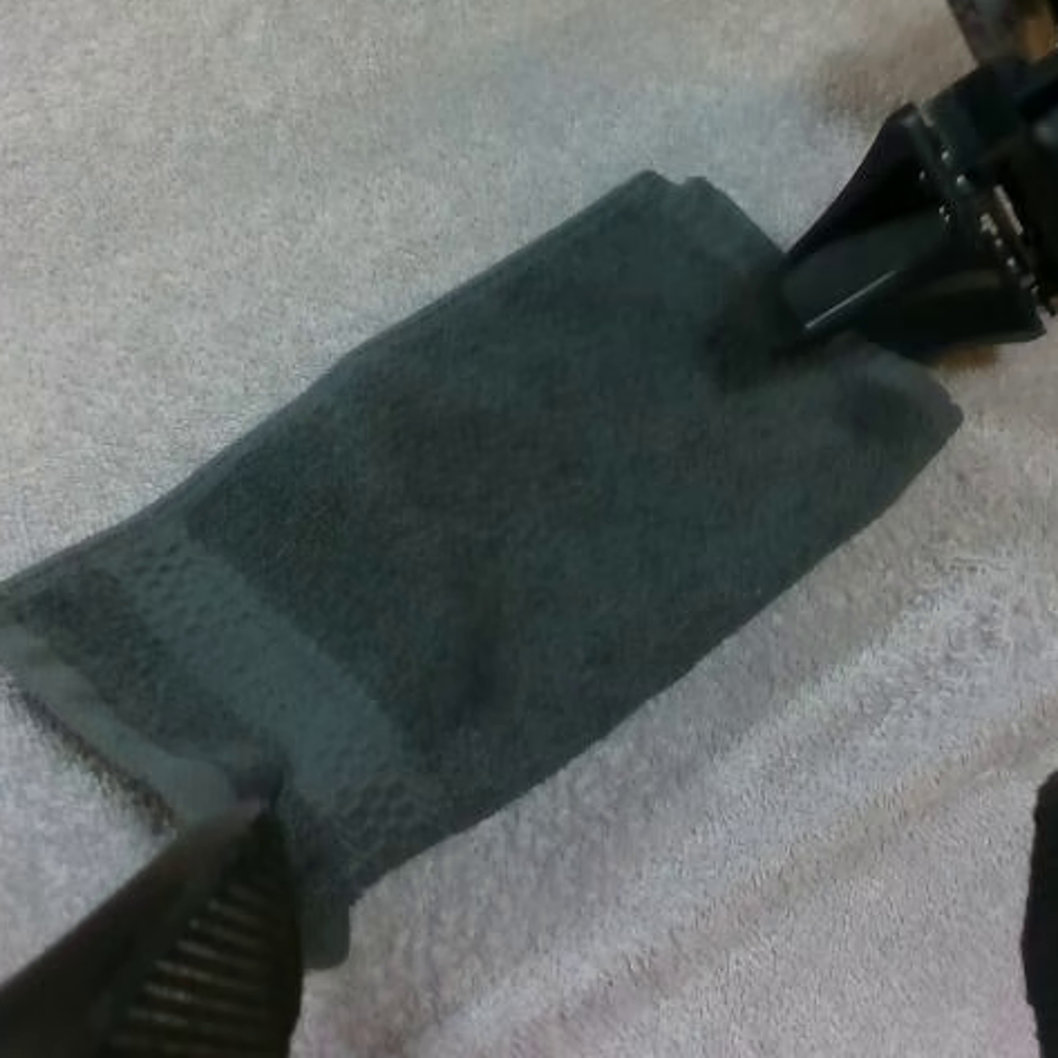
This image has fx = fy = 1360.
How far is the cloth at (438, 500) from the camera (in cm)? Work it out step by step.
Physical size ≈ 14.1 cm
Edge pixels: (331, 371), (619, 719)
Apparent size = sqrt((619 - 331)^2 + (719 - 371)^2) = 452 px
Distance from the camera = focal length * physical size / apparent size = 1360 * 14.1 / 452 = 42.4 cm
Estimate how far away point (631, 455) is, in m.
0.434
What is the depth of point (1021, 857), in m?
0.406
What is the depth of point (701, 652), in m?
0.411
